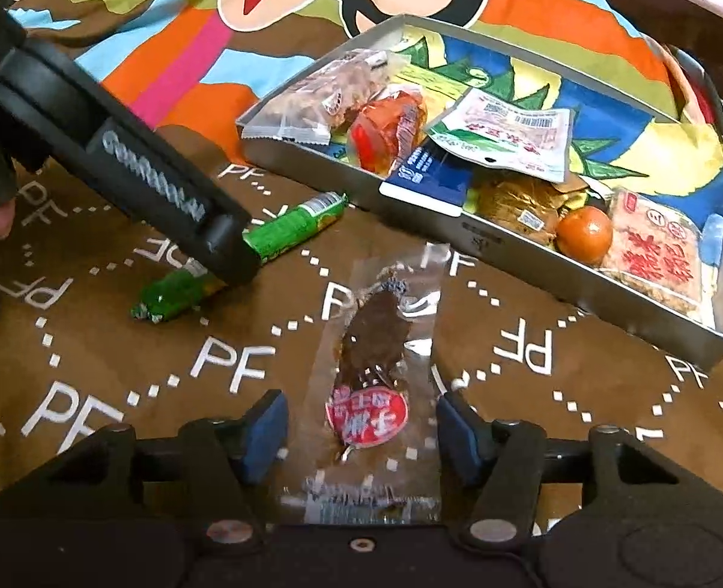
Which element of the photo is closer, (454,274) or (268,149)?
(454,274)

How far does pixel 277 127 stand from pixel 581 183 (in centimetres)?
20.1

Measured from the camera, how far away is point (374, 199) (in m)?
0.262

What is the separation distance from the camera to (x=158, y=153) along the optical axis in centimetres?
10.8

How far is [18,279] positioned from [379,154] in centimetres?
21.9

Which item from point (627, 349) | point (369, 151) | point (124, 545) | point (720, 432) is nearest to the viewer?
point (124, 545)

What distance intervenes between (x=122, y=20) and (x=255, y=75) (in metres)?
0.167

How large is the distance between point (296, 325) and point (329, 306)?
2.0 cm

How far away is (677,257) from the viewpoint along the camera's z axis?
234 millimetres

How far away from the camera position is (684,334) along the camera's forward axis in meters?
0.198

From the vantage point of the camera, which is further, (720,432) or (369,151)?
(369,151)

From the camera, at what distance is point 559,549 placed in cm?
4.9

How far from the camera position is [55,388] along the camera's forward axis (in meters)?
0.137

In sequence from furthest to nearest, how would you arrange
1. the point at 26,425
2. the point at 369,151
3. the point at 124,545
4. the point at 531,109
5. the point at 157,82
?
1. the point at 531,109
2. the point at 157,82
3. the point at 369,151
4. the point at 26,425
5. the point at 124,545

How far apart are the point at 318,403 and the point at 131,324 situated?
85 mm

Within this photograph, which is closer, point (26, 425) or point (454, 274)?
point (26, 425)

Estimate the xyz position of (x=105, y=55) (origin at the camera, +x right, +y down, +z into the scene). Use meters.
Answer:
(-0.229, -0.213, 0.311)

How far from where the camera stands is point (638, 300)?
8.04 inches

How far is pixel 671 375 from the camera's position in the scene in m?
0.187

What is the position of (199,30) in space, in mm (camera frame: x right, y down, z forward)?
(-164, -265, 374)

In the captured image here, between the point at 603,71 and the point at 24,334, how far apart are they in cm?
53.5

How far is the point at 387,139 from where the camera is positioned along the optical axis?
0.930 ft

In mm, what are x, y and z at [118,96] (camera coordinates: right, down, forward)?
(-197, -160, 299)
